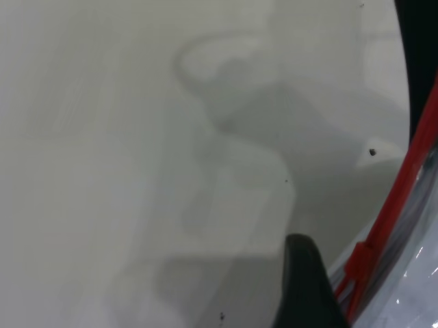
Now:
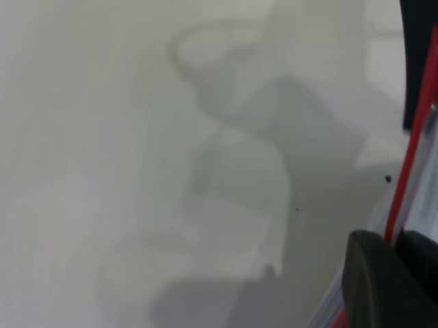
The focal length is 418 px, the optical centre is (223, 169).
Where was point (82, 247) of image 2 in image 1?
[83, 229]
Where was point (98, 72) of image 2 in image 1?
[95, 64]
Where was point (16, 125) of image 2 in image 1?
[18, 116]
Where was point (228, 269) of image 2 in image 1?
[219, 248]
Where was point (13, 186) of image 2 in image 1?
[17, 174]
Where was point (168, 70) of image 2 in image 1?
[161, 63]
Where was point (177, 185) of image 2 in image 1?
[171, 171]
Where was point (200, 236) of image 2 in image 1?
[193, 218]
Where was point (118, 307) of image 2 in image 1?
[118, 283]
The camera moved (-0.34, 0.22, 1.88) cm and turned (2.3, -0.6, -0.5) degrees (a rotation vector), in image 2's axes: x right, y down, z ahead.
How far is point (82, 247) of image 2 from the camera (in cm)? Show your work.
In image 1: (83, 229)
Lens distortion: small
With the camera's turn undone = (83, 229) rotated by (-2.3, 0.6, 0.5) degrees = (86, 245)
Disparity in x = 86 - 82 = 4 px, too small to triangulate
Depth ~ 24.4 cm
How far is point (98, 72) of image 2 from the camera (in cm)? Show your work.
In image 1: (95, 64)
Lens distortion: small
With the camera's turn undone = (95, 64) rotated by (-2.3, 0.6, 0.5) degrees = (102, 81)
Disparity in y = 81 - 72 = 9 px, too small to triangulate
Depth ~ 27.7 cm
